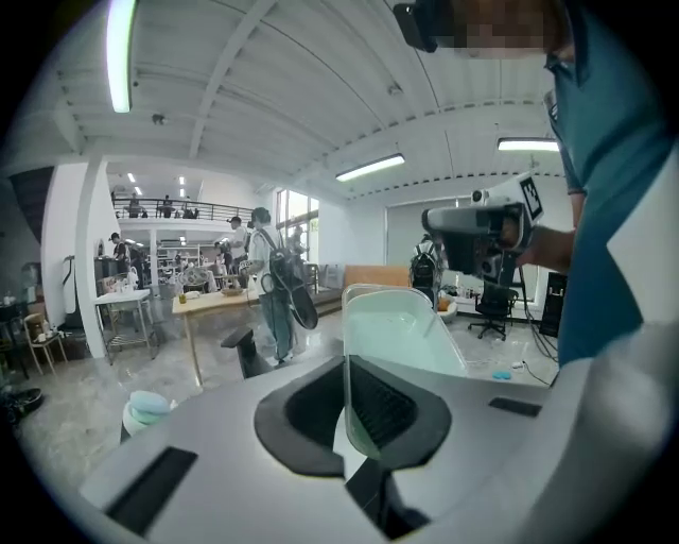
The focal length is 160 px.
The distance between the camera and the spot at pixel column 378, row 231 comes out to 4.00 meters.
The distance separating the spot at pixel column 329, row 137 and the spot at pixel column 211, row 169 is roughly 1.93 meters.
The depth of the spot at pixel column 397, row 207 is 3.75 meters.
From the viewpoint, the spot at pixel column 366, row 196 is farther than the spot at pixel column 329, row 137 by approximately 2.18 meters.
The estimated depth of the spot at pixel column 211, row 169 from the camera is 1.88 meters.
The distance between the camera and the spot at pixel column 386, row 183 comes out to 3.30 meters.
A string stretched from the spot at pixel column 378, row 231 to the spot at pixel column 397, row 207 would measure 0.77 meters.
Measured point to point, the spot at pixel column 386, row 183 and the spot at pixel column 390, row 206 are 0.64 meters apart.
